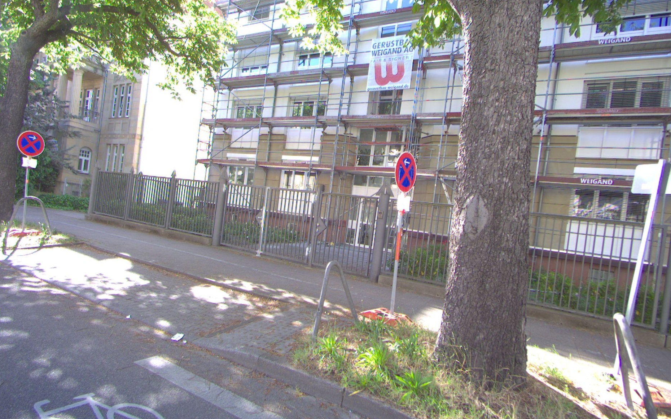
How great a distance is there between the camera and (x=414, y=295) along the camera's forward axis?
757 cm

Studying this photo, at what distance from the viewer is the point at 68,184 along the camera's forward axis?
24.2 m

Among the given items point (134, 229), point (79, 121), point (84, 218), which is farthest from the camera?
point (79, 121)

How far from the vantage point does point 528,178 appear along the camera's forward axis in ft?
10.5

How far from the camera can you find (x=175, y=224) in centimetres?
1279

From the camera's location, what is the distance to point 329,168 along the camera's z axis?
14.9m

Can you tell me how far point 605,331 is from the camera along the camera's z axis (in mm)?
6207

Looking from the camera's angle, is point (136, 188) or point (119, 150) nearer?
point (136, 188)

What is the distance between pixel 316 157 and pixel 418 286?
9931mm

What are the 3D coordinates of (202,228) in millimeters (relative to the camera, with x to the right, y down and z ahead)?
(-4495, 604, 11966)

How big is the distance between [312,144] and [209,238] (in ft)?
20.1

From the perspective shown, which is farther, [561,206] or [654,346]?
[561,206]

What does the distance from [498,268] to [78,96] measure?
97.5ft

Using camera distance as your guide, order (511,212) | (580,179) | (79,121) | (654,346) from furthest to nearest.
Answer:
(79,121) > (580,179) > (654,346) > (511,212)

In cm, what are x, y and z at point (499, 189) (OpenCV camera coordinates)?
(147, -17, 319)

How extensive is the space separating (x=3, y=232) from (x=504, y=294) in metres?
11.0

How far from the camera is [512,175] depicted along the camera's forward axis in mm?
3176

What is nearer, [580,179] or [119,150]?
[580,179]

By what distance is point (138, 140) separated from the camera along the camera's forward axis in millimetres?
23753

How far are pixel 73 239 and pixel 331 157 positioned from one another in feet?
33.0

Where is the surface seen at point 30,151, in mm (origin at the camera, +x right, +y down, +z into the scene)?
(-7400, -1340, 8655)

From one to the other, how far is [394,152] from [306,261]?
908 cm

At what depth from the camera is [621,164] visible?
11108 millimetres
